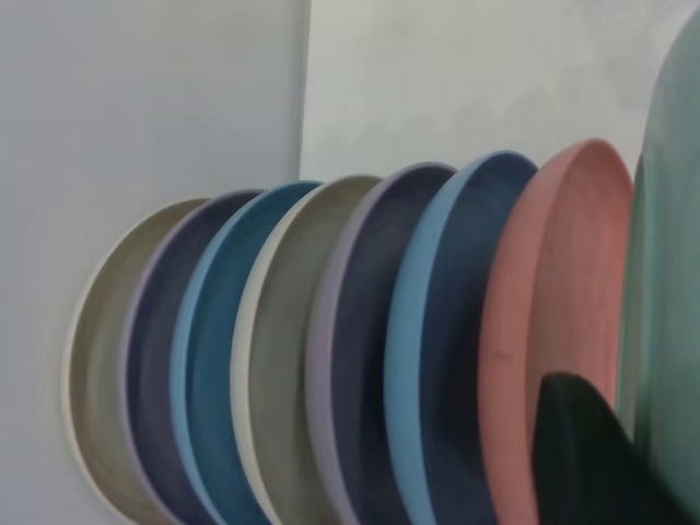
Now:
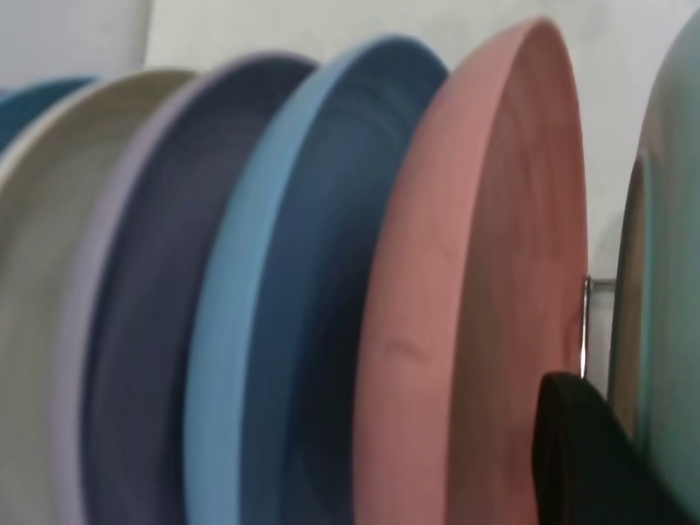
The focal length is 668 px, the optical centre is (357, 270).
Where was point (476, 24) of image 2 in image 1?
[560, 93]
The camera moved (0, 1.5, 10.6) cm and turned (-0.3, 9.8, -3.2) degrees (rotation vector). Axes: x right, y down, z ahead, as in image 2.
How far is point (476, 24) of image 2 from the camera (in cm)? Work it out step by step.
Match in image 1: (560, 93)
Lens distortion: small
Without the rotation = (560, 93) rotated by (0.3, -9.8, 3.2) degrees = (450, 104)
Disparity in y = 104 - 24 = 80 px
Pixels from centre = 104 - 270 = -166 px
Depth = (focal length * move down - pixels from centre * move ahead) / disparity = (668 * 1.5 - (-166) * 10.6) / 80 = (1002 - (-1759.6)) / 80 = 2761.6 / 80 = 34.5 cm
